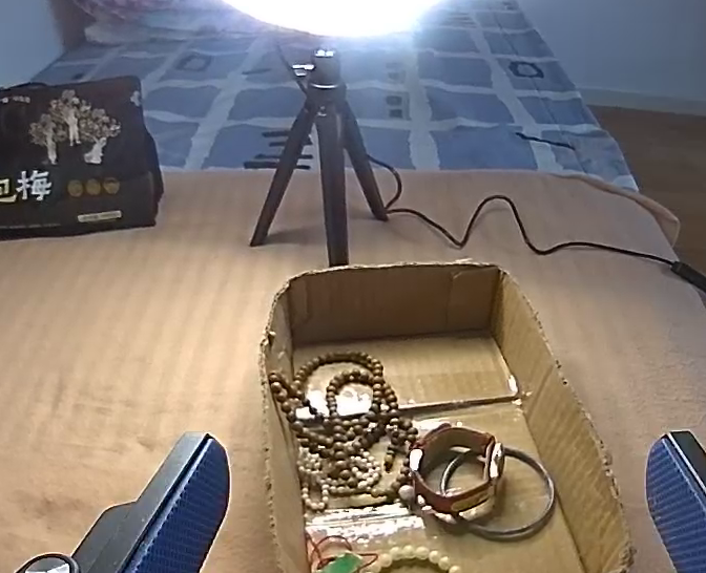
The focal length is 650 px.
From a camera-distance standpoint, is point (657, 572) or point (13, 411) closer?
point (657, 572)

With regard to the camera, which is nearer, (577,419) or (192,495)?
(192,495)

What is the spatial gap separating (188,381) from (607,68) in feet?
5.401

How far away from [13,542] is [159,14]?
3.571ft

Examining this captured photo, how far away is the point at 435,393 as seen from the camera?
44.2cm

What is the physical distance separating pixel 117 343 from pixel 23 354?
0.085 meters

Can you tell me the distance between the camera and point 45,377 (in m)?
0.467

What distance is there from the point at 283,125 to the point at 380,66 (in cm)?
28.0

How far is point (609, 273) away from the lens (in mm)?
565

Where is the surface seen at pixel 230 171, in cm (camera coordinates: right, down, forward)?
(-14.1, -12.9, 72.1)

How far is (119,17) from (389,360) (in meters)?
1.041

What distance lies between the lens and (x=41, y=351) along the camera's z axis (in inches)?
19.30

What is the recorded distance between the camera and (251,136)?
828 mm

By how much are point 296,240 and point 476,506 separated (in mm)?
326

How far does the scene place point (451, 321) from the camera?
49.0cm

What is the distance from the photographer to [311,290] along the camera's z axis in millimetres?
467

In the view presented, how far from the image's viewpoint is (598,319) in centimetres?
51.4

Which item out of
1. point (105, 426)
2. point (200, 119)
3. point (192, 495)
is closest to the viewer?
point (192, 495)

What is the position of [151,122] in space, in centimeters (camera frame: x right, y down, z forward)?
(-28.9, -22.8, 86.6)

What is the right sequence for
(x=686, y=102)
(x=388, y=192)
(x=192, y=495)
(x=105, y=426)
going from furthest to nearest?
(x=686, y=102) → (x=388, y=192) → (x=105, y=426) → (x=192, y=495)

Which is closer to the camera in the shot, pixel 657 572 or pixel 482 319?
pixel 657 572

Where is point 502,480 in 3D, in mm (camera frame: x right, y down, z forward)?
(91, 122, 383)

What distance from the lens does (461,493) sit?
352 millimetres
